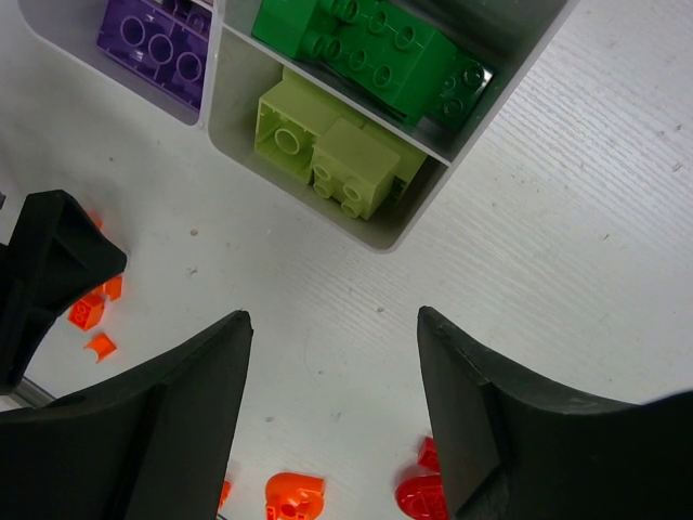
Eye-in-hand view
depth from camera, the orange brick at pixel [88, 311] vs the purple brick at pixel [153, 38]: farther
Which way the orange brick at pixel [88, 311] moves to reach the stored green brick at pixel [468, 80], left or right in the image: right.
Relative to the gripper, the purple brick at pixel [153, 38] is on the left.
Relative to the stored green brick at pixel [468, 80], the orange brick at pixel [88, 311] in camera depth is farther.
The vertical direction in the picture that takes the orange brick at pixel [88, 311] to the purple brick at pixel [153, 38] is up.
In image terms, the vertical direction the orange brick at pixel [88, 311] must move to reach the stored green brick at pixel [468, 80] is up.
